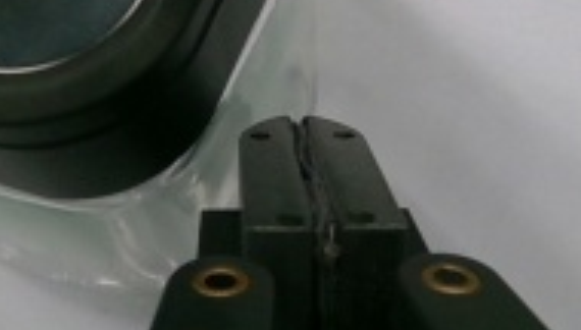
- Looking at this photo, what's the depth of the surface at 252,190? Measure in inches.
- Looks like 3.2 inches.
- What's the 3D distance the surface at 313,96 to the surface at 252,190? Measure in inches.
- Approximately 3.3 inches.
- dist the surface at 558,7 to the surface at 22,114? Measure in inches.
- Close to 5.6 inches.
